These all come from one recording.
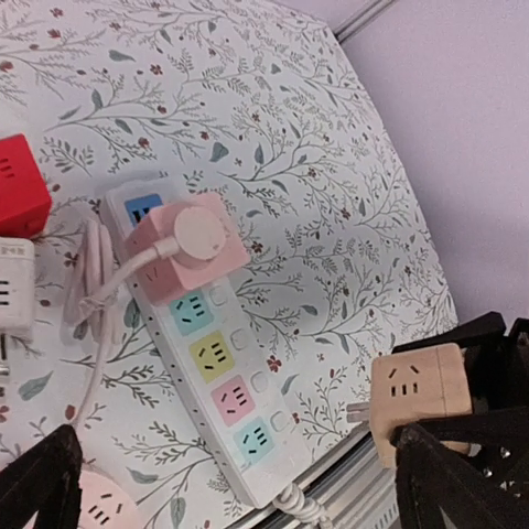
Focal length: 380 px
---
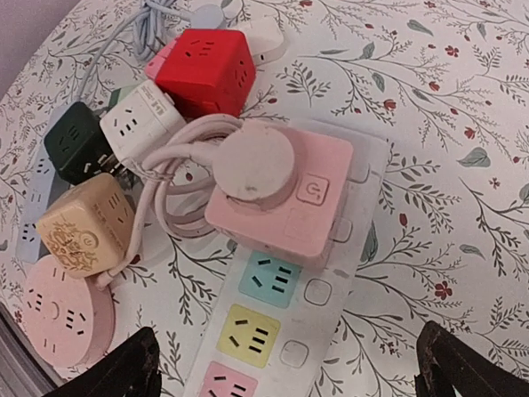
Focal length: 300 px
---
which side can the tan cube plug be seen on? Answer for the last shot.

left

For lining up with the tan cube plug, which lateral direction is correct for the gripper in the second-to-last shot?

right

